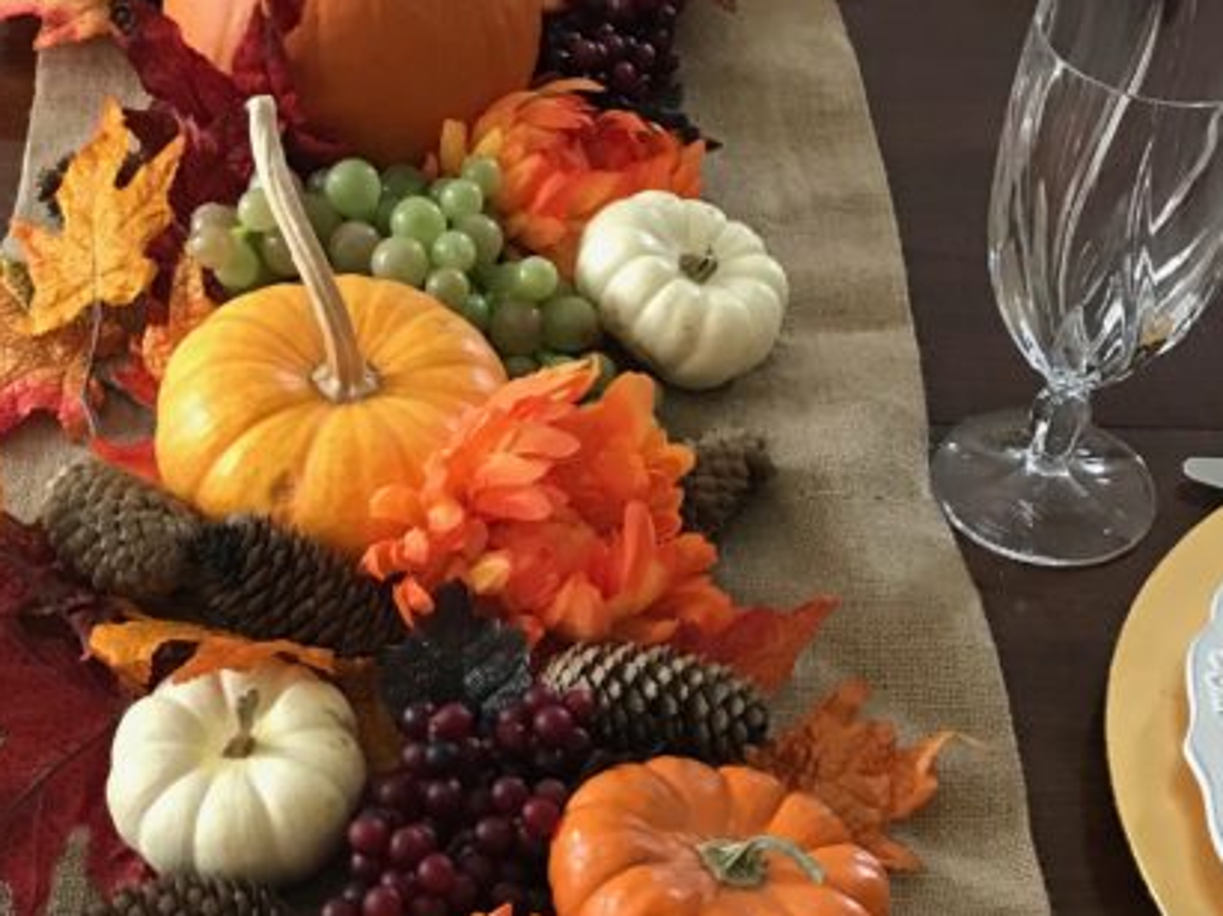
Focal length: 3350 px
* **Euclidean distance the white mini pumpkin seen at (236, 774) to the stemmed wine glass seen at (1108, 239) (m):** 0.342
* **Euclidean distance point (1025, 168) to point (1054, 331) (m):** 0.062
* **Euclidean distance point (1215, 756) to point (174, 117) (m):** 0.446
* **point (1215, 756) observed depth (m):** 1.023
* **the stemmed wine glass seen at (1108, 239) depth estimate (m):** 1.103
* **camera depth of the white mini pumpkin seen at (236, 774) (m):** 0.996
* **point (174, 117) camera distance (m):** 1.235
